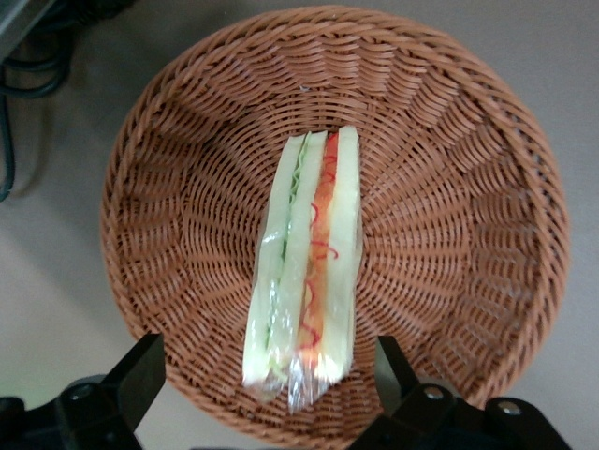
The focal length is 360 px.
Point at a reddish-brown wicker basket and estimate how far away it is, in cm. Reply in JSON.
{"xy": [168, 216], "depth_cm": 27.7}
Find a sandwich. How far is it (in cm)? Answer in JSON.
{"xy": [304, 272], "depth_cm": 17.9}
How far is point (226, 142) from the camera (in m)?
0.261
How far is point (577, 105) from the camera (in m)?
0.230
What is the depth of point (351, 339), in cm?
17.0
